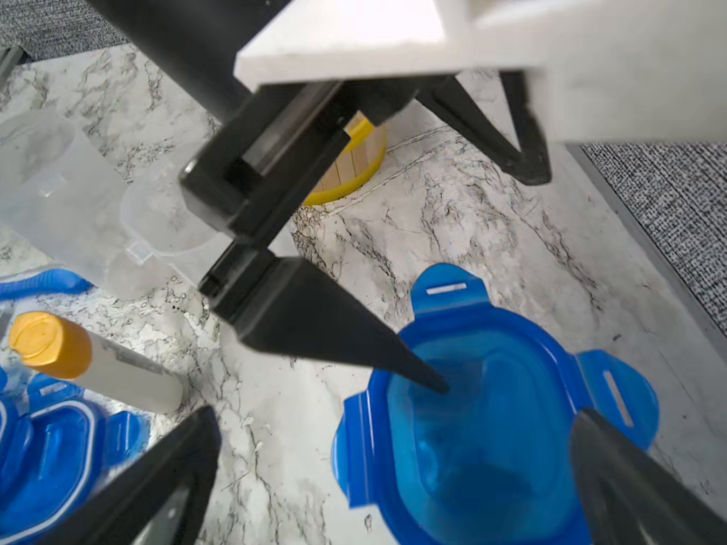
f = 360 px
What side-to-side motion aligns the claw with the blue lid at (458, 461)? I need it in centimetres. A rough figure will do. right: 2
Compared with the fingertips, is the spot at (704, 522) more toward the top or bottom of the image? bottom
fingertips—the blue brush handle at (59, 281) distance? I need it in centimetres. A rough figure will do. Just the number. 38
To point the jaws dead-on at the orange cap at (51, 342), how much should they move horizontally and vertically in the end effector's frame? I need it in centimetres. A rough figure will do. left: 18; down: 4
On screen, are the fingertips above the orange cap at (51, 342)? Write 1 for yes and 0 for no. 0
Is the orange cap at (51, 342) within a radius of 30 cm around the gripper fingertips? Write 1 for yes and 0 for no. 1
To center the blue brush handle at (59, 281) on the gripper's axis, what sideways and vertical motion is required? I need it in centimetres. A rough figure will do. left: 31; down: 10
